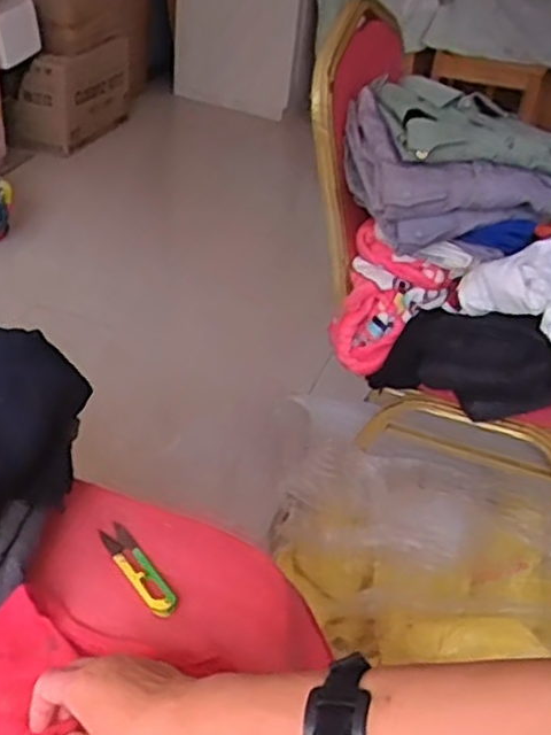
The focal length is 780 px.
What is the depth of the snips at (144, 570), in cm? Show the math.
Edge pixels: (101, 529), (167, 618)
True size ≈ 9.8 cm
Size in pixels = sqrt((167 - 101)^2 + (618 - 529)^2) = 111 px
Distance = focal length * true size / size in pixels = 780 * 9.8 / 111 = 68.9 cm
